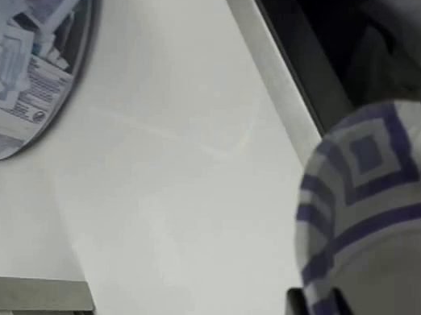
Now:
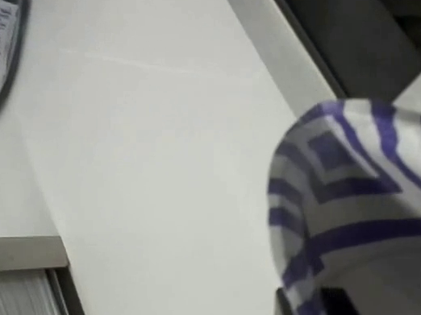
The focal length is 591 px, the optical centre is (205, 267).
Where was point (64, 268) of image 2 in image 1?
[90, 312]
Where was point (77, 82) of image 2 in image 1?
[132, 164]
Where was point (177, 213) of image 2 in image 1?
[226, 300]
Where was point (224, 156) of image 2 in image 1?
[279, 272]
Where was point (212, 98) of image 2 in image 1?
[275, 227]
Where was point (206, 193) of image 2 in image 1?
[258, 293]
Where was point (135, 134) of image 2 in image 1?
[192, 228]
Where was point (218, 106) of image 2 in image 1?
[279, 234]
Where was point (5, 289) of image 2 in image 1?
out of view
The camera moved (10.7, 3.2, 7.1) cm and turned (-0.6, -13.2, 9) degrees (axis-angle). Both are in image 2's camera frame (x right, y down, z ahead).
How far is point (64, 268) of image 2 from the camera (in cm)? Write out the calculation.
Same point in image 1: (90, 312)
Lens distortion: small
With the camera's turn undone = (90, 312) rotated by (0.6, 13.2, -9) degrees = (235, 312)
Shift in x = 235 - 64 = 171 px
Pixels from centre = 235 - 205 = 30 px
Depth = (focal length * move right - pixels from centre * move ahead) / shift = (591 * 10.7 - 30 * 7.1) / 171 = (6323.7 - 213) / 171 = 6110.7 / 171 = 35.7 cm
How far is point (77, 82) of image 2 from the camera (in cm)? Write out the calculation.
Same point in image 1: (132, 164)
Lens distortion: small
With the camera's turn undone = (132, 164) rotated by (0.6, 13.2, -9) degrees = (252, 160)
Shift in x = 252 - 77 = 175 px
Pixels from centre = 252 - 205 = 47 px
Depth = (focal length * move right - pixels from centre * move ahead) / shift = (591 * 10.7 - 47 * 7.1) / 175 = (6323.7 - 333.7) / 175 = 5990 / 175 = 34.2 cm
